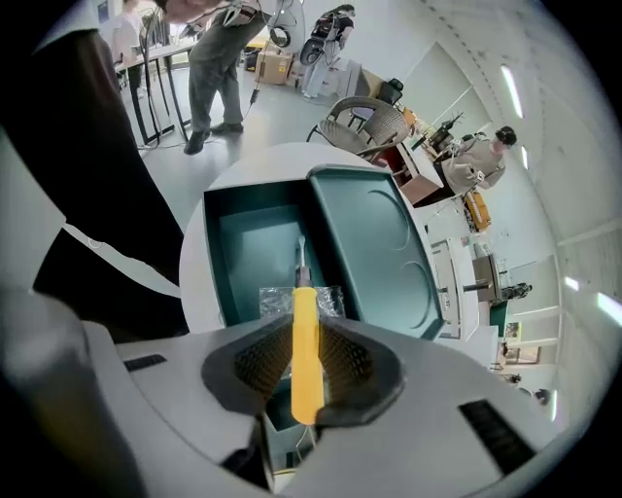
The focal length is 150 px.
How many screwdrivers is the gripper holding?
The gripper is holding one screwdriver.
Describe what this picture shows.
A gripper holds a yellow-handled screwdriver over a container on a white surface, in a bright workshop with several people in the background.
How far away does the point at pixel (244, 256) sit from the point where this was shot? Measure in centimeters.
about 16.5 cm
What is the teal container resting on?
The teal container is resting on a round white table.
Determine whether the surface at (343, 307) is located at a distance greater than 6 cm from the camera. Yes or no?
yes
Camera-to-surface at (292, 176) range? Measure in centimeters.
about 22.4 cm
What's the 3D distance the point at pixel (192, 266) to the point at pixel (244, 256)? Measure in centimeters.
about 6.2 cm
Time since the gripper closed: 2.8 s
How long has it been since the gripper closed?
2.8 seconds
